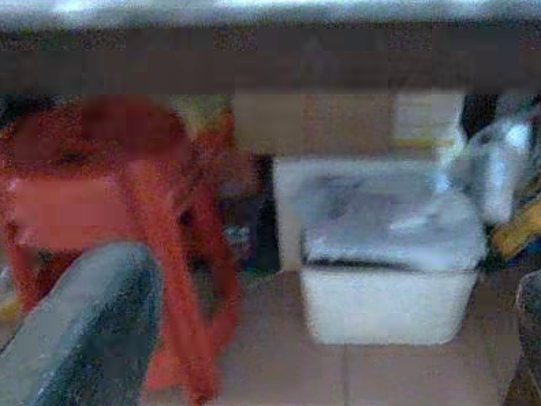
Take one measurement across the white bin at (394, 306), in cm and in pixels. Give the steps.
Actual size ≈ 29.2 cm
Edge pixels: (305, 304), (465, 308)
Size in pixels = √((465 - 305)² + (308 - 304)²) = 160 px
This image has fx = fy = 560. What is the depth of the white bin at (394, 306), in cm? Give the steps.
Distance = focal length · actual size / size in pixels = 560 · 29.2 / 160 = 102.2 cm
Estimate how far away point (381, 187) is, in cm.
105.1
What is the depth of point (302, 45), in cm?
50.5
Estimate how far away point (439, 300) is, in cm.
98.8
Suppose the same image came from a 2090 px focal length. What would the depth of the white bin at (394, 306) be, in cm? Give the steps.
Distance = focal length · actual size / size in pixels = 2090 · 29.2 / 160 = 381.4 cm
